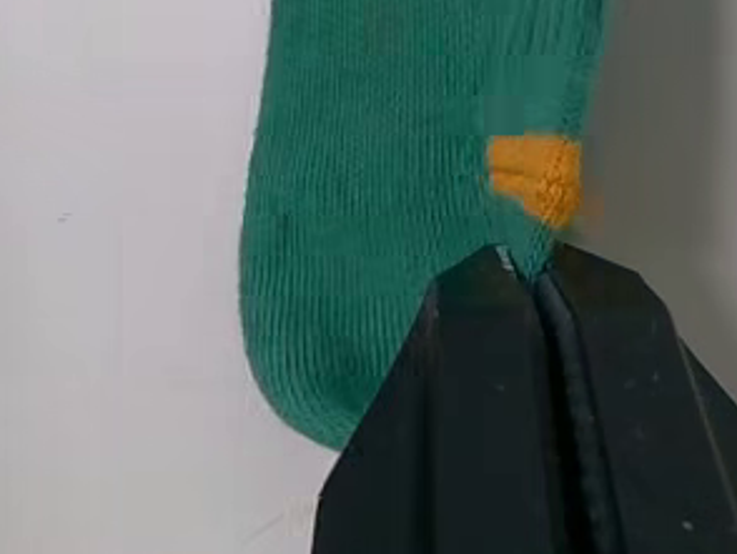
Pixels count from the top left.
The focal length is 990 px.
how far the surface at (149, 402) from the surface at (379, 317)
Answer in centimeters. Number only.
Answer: 5.7
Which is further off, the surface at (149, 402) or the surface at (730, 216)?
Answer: surface at (149, 402)
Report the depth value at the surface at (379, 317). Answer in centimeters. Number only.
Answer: 11.6
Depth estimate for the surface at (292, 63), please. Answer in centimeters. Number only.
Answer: 13.7
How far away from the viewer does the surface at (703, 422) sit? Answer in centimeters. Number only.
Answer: 6.6
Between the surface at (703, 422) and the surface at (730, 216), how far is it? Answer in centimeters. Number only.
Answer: 4.5
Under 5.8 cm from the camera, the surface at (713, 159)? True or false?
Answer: false
